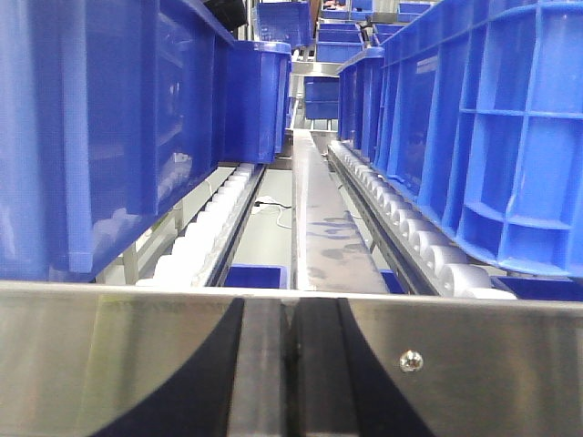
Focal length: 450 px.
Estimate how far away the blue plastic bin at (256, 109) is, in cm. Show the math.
Actual size: about 17.4 cm
Edges: (254, 162), (260, 42)
Size in the image = sqrt((260 - 254)^2 + (162 - 42)^2) = 120 px
Depth = focal length * actual size / size in the image = 450 * 17.4 / 120 = 65.2 cm
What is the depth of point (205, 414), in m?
0.066
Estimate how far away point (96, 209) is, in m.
0.229
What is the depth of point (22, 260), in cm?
19.5
